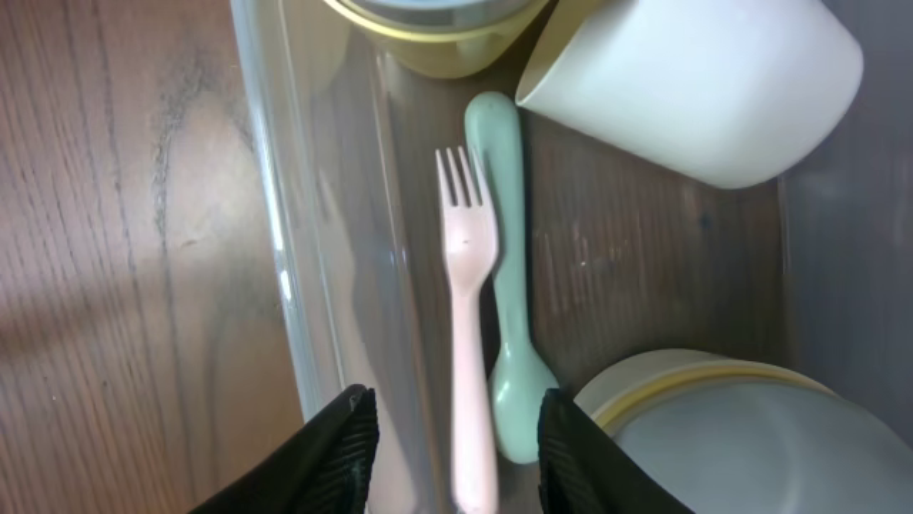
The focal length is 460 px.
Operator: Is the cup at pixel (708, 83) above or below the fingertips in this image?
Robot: above
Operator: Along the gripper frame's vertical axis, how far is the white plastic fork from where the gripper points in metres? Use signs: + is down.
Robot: -0.011
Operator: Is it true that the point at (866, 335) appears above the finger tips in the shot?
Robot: yes
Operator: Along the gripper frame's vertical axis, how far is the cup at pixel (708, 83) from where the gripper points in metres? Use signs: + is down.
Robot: -0.062
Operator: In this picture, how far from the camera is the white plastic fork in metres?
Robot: 0.188
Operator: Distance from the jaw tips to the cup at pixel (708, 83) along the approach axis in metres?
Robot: 0.064
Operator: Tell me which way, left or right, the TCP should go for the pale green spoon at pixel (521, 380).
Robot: right
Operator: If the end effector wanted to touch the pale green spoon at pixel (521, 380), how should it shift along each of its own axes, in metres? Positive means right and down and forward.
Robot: [0.029, 0.061, 0.087]
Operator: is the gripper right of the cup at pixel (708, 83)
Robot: no
